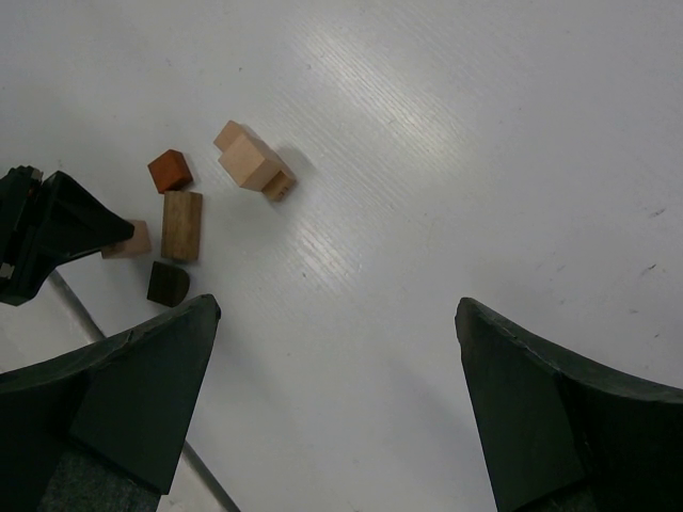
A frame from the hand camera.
Is the dark brown block at <169, 282> small enough across to fit a 2cm opening? Yes or no? Answer: No
Planning a pinch grasp on the reddish-brown block at <169, 171>: how wide is it (cm)? Roughly is fine. Answer: 3
Range to the reddish-brown block at <169, 171> (cm)? Roughly is fine. Answer: 36
